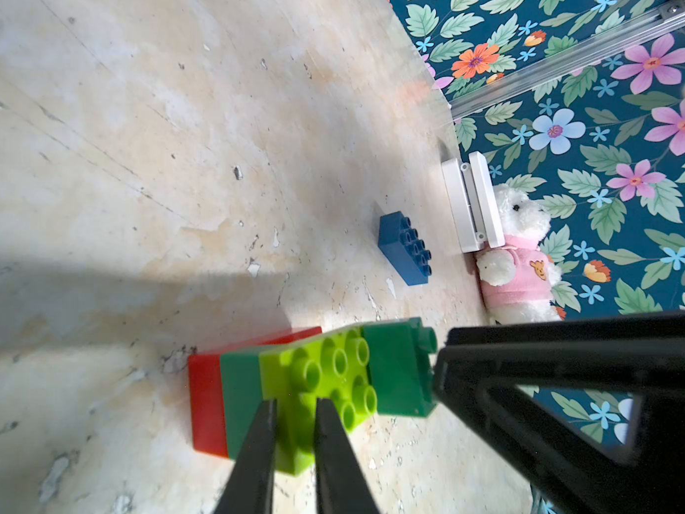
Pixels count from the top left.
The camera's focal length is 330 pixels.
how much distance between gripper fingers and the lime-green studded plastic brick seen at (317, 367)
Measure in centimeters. The gap is 1.5 cm.
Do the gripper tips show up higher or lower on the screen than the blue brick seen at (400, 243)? In the 2D image, the gripper tips appear lower than the blue brick seen at (400, 243).
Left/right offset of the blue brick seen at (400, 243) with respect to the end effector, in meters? 0.078 m to the right, roughly.
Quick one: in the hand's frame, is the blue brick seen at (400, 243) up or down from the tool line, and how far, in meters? Move the gripper 0.037 m down.
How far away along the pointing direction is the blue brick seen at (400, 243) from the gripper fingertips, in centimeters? About 16.0 cm.
